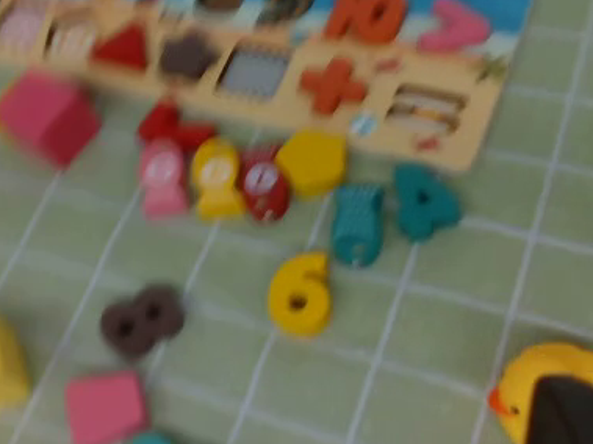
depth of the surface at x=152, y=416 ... 428 millimetres
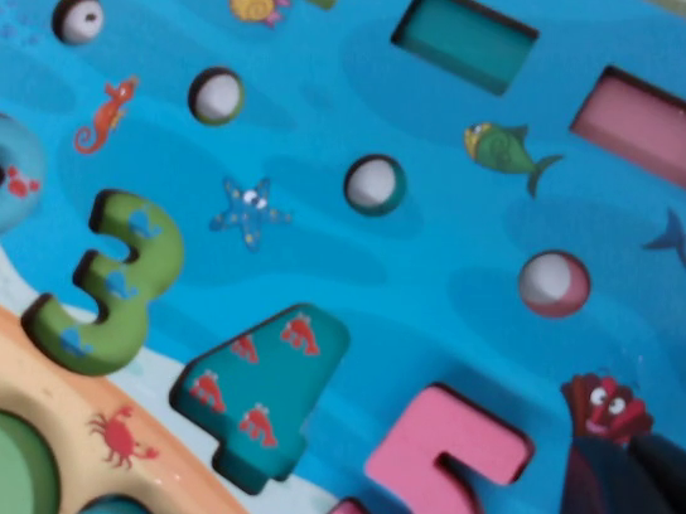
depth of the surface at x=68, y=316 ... 162 millimetres
